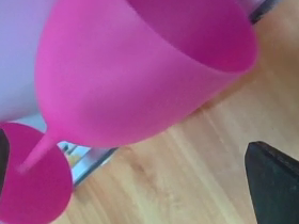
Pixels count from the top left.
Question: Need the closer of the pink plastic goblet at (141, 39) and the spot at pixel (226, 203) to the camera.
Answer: The pink plastic goblet at (141, 39)

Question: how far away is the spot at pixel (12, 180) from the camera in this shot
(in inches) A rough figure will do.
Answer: About 10 inches

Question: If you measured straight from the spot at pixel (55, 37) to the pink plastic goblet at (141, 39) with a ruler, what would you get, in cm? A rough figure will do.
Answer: About 5 centimetres

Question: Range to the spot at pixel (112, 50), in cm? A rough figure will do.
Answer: About 15 centimetres

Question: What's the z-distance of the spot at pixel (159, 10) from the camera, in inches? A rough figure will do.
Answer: About 8 inches

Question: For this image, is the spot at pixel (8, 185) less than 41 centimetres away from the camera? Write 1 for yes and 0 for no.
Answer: 1

